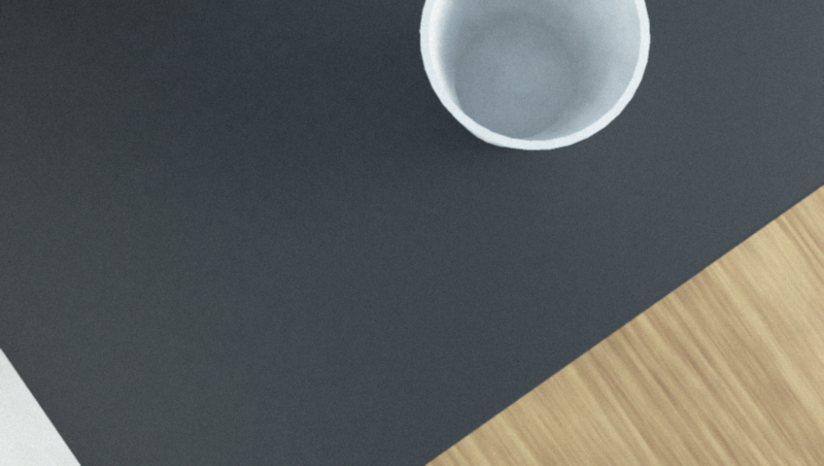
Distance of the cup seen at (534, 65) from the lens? 584 millimeters.
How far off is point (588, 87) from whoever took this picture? 553 millimeters.
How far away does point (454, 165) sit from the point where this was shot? 587 millimeters.
